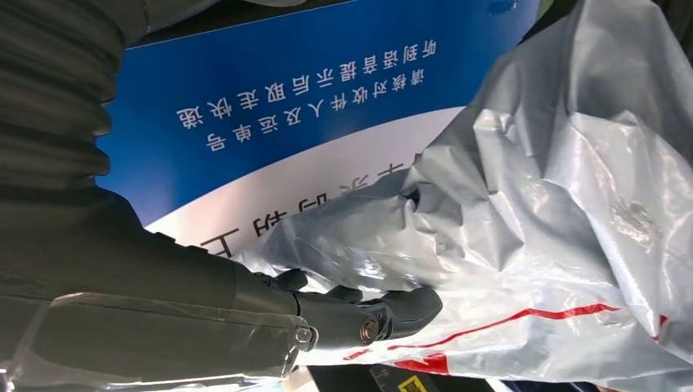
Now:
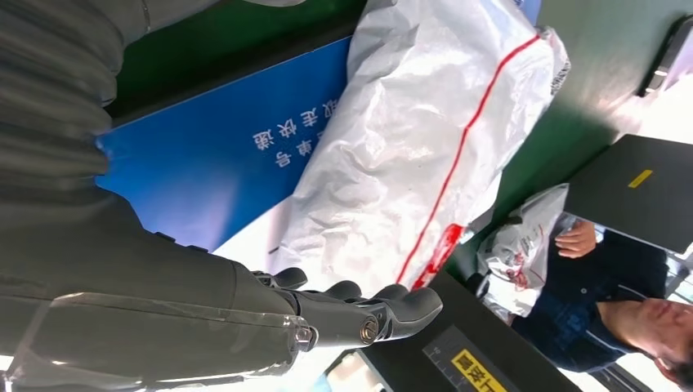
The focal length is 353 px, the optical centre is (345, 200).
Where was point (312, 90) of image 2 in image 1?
[251, 68]
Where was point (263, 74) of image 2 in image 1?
[188, 41]
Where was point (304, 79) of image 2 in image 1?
[241, 54]
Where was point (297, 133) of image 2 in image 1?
[234, 115]
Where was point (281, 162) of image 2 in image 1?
[213, 146]
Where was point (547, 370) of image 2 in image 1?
out of view
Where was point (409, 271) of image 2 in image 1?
hidden
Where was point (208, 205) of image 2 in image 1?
[121, 183]
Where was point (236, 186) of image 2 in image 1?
[156, 166]
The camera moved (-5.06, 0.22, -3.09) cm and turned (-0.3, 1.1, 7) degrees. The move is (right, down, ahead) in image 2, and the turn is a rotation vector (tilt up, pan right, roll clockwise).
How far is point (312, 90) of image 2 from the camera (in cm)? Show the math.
Same point in image 1: (251, 68)
Lens distortion: small
With the camera's turn undone = (251, 68) rotated by (0.3, -1.1, -7) degrees = (228, 78)
Shift in x = 228 - 312 = -84 px
Pixels from centre = 228 - 345 = -117 px
Depth = (focal length × move right - pixels from centre × move ahead) / shift = (353 × (-5.06) - (-117) × (-3.09)) / (-84) = (-1786.18 - 361.53) / (-84) = -2147.71 / (-84) = 25.6 cm
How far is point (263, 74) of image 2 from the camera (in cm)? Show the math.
Same point in image 1: (188, 41)
Lens distortion: small
With the camera's turn undone = (188, 41) rotated by (0.3, -1.1, -7) degrees = (161, 58)
Shift in x = 161 - 263 = -102 px
Pixels from centre = 161 - 345 = -184 px
Depth = (focal length × move right - pixels from centre × move ahead) / shift = (353 × (-5.06) - (-184) × (-3.09)) / (-102) = (-1786.18 - 568.56) / (-102) = -2354.74 / (-102) = 23.1 cm
